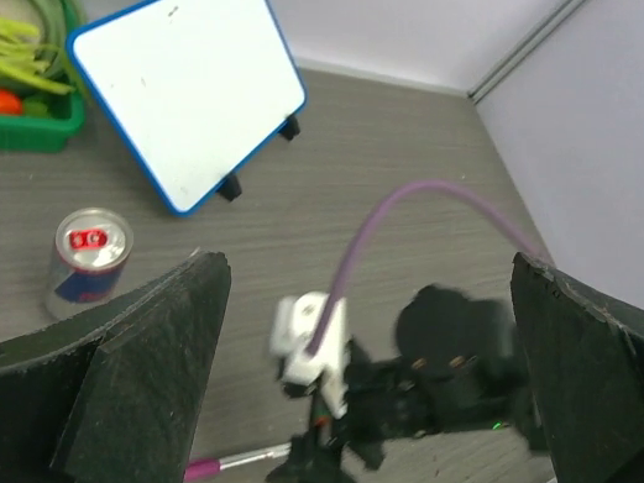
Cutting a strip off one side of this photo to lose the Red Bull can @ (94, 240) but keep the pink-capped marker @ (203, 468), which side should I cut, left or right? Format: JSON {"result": "left"}
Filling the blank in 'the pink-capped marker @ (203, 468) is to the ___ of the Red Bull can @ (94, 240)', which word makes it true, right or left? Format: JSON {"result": "right"}
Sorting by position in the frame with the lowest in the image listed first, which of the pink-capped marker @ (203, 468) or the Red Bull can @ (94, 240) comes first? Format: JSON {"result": "the pink-capped marker"}
